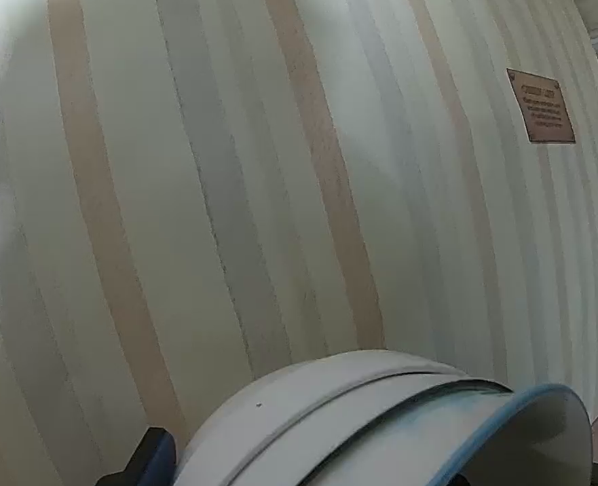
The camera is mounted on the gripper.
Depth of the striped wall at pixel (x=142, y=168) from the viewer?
12.5 centimetres
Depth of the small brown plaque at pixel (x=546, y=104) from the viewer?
23.2 centimetres
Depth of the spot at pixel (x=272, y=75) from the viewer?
14.7 centimetres
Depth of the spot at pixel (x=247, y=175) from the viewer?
14.0 centimetres
